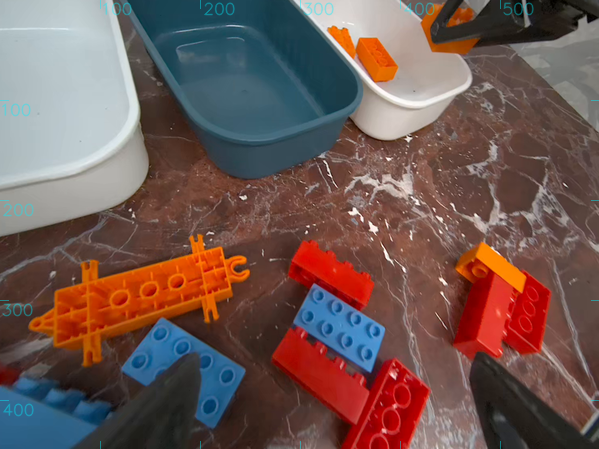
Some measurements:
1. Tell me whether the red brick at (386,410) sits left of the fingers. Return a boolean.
False
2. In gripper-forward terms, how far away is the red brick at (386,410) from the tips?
4.3 centimeters
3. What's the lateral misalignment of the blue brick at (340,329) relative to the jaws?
0.6 centimeters right
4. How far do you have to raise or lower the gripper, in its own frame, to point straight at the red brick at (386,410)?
9.9 centimeters down
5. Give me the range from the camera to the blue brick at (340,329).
19.8 centimeters
